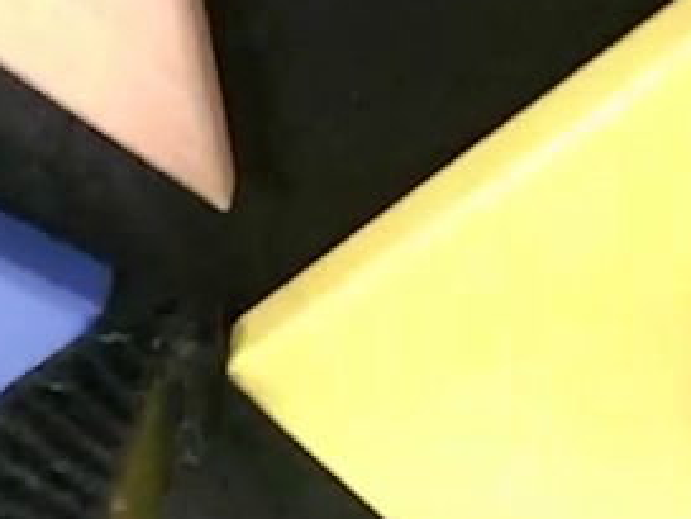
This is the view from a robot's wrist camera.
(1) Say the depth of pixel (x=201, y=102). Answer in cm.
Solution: 9.6 centimetres
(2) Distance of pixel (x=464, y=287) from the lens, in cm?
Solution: 11.0 centimetres
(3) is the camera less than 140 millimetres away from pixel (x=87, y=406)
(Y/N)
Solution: Y
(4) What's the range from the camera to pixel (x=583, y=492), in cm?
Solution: 12.4 centimetres
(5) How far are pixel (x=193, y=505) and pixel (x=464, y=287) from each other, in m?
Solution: 0.043 metres
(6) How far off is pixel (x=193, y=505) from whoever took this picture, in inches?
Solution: 5.1 inches
